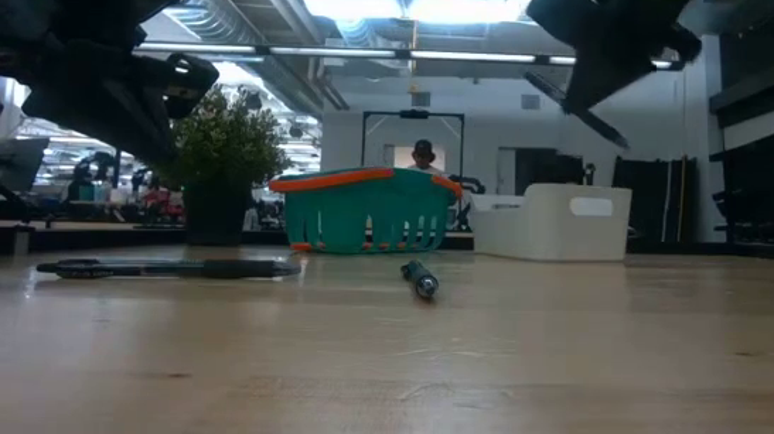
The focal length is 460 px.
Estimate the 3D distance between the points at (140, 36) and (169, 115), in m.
0.077
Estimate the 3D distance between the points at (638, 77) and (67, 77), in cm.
40.4
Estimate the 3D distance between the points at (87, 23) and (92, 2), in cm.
1.4
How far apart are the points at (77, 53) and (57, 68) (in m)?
0.014
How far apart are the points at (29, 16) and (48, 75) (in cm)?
4.9
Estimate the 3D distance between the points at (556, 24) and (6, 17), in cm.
31.0
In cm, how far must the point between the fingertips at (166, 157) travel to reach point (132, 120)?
2.8
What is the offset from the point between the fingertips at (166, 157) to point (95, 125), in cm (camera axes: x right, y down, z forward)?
-3.7, -1.9, -1.0
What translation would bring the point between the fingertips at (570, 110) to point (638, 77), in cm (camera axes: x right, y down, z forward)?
4.9, -2.4, -3.5
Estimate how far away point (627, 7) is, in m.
0.345
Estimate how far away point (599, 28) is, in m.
0.307
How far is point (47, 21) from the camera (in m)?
0.264
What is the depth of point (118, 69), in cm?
28.7
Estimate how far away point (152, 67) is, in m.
0.312
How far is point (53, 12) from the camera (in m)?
0.274
